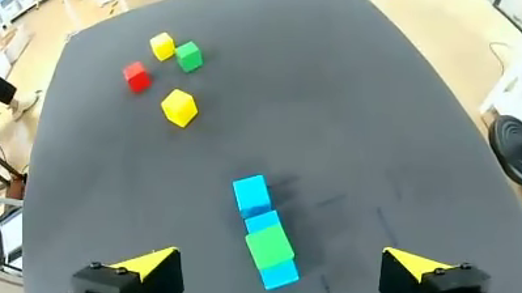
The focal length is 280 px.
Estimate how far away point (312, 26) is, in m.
0.44
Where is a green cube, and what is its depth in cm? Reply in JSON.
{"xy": [270, 246], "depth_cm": 20.5}
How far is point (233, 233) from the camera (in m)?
0.27
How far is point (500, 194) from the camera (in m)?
0.29
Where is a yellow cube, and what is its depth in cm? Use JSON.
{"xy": [179, 106], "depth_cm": 30.9}
